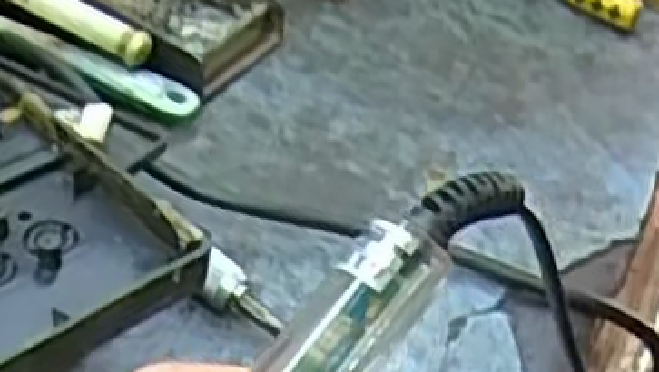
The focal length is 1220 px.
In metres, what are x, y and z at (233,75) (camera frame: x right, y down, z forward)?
(-0.042, -0.049, 0.533)

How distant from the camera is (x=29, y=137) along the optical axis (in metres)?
0.39

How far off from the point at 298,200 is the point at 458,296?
0.07m

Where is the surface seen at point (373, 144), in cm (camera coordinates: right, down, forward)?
(1.8, -1.7, 50.3)

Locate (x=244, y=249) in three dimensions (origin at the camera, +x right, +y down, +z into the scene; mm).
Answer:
(-31, 23, 446)

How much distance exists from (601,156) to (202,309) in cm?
19.3

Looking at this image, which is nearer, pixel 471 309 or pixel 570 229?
pixel 471 309

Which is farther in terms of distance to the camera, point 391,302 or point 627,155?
point 627,155

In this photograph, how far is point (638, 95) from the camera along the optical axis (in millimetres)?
558

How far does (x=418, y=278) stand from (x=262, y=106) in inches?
10.65

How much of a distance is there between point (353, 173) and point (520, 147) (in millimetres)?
77

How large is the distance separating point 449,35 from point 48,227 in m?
0.28

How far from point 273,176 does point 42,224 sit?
132 mm

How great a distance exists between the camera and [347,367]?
0.26 meters

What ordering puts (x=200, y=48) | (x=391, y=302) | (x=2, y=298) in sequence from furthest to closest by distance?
1. (x=200, y=48)
2. (x=2, y=298)
3. (x=391, y=302)

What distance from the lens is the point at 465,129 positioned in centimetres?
51.8

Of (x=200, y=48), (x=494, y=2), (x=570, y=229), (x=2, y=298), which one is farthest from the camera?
(x=494, y=2)

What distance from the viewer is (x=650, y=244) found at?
50.4 centimetres

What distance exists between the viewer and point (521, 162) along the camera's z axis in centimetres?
50.2

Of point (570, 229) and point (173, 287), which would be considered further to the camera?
point (570, 229)

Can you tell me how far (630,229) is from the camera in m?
0.47

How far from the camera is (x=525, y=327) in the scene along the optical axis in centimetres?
42.4

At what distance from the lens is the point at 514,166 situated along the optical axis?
0.50 meters
